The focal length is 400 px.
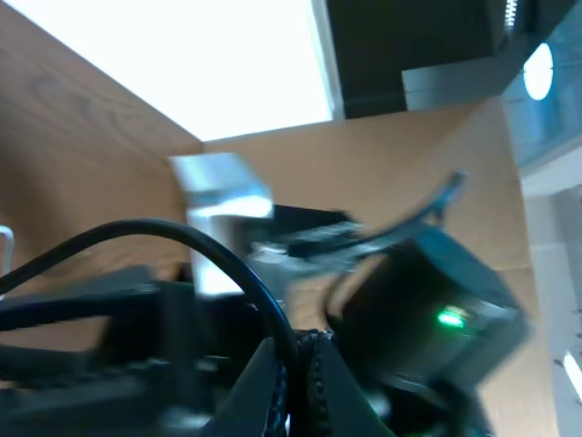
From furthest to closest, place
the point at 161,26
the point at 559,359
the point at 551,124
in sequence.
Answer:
the point at 559,359
the point at 551,124
the point at 161,26

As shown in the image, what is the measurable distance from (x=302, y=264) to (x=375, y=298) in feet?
0.189

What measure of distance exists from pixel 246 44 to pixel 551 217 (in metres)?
3.293

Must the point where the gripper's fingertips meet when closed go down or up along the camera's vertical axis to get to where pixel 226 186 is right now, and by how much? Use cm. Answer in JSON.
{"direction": "up", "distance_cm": 4.5}

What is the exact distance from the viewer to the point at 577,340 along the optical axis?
2999 millimetres

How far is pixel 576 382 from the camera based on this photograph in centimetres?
281.0

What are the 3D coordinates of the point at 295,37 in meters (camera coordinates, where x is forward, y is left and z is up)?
(0.623, -0.007, 0.288)

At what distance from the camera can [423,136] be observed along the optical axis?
3.060 ft

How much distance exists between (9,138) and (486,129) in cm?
91.1

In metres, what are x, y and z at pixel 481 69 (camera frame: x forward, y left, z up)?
(0.903, -0.445, 0.347)

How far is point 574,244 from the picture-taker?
2951 mm

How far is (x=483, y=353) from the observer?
0.553ft

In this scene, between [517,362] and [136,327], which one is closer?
[136,327]

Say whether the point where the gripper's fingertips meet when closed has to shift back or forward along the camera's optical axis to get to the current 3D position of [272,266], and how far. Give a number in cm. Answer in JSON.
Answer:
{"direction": "forward", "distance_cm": 3.8}

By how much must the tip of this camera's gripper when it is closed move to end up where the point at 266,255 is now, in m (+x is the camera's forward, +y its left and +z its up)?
(0.037, 0.009, 0.021)

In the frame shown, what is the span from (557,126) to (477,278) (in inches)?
99.97

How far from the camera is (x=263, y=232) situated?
0.428ft

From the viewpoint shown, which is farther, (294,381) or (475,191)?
(475,191)

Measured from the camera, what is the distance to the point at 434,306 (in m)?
0.160

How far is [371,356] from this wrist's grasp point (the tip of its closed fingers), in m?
0.091

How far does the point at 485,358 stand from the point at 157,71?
2.230ft

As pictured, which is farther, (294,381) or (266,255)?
(266,255)

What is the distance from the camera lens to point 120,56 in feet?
2.053

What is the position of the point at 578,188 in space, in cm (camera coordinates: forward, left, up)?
(282.9, -212.0, 21.9)

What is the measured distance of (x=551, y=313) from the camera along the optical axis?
3.057 metres

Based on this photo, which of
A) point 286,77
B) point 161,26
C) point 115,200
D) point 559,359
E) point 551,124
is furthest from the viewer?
point 559,359

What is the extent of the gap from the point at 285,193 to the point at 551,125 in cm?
199.5
